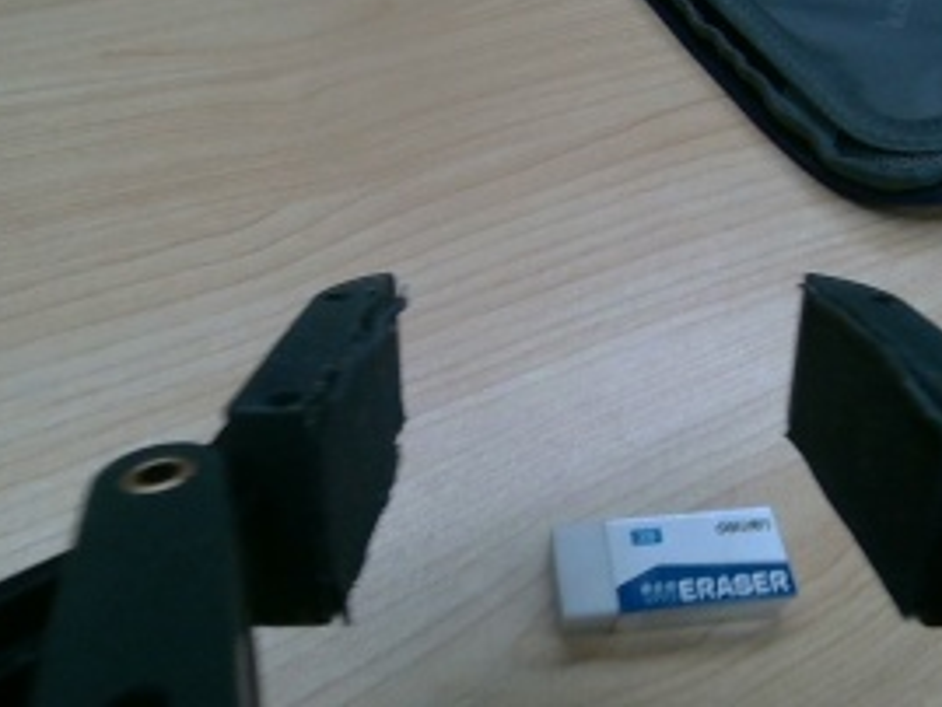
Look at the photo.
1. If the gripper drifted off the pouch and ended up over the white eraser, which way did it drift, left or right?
left
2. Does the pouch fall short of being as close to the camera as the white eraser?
yes
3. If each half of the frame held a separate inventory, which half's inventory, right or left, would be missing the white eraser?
left
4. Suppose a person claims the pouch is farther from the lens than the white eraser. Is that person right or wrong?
right
